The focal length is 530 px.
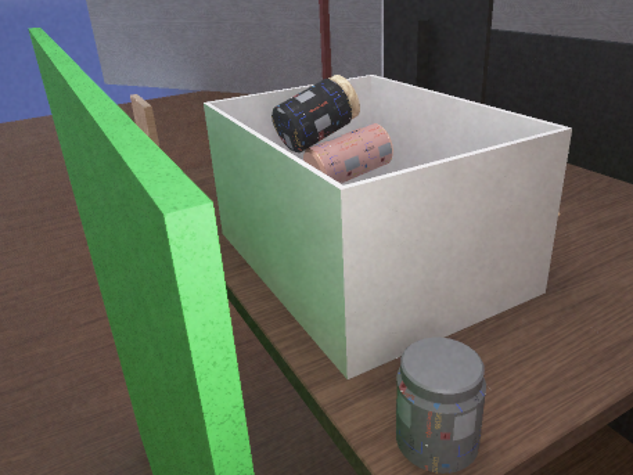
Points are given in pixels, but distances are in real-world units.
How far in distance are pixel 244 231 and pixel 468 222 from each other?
336 mm

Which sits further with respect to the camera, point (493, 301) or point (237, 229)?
point (237, 229)

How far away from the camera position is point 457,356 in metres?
0.455

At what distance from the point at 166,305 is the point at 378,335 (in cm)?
33.6

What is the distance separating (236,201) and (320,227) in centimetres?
27.0

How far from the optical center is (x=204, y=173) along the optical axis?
1141mm

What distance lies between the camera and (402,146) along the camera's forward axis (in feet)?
2.851

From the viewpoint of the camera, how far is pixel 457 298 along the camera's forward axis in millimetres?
607

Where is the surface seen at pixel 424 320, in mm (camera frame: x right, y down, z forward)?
(120, 92, 594)

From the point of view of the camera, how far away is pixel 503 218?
0.590 m

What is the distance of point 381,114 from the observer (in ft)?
2.944

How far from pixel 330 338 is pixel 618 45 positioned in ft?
3.007

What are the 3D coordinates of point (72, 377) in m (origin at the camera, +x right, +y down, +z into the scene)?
(-0.740, 0.424, 1.634)

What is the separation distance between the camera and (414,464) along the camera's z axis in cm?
46.8

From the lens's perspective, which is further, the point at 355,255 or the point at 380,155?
the point at 380,155

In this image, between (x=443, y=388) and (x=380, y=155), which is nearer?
(x=443, y=388)

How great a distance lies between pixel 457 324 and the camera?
62.6 centimetres
